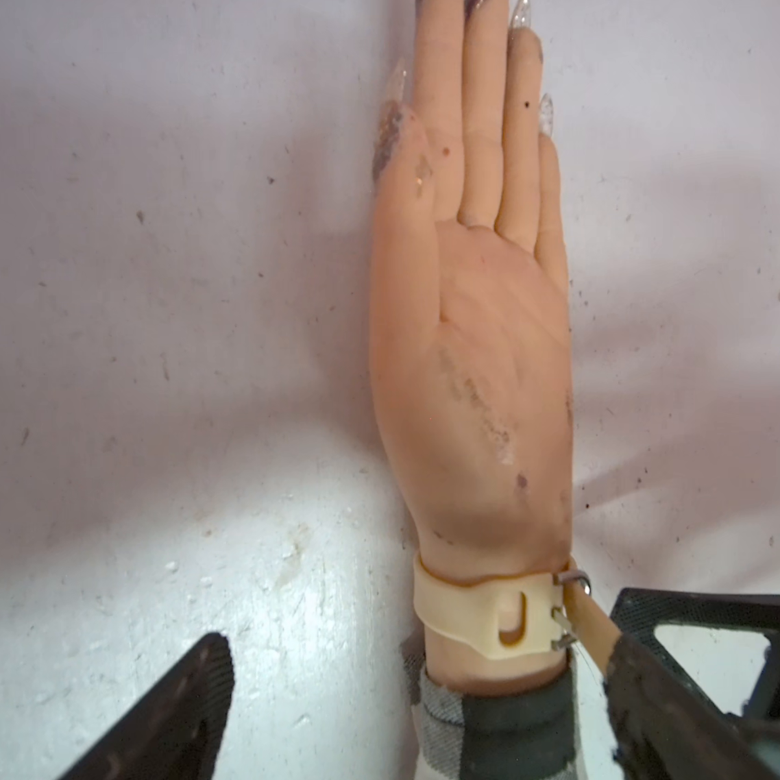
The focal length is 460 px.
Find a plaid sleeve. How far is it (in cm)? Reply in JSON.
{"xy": [499, 748], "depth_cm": 13.5}
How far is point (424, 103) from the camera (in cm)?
13.0
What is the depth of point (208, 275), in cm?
12.5
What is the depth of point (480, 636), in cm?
13.3
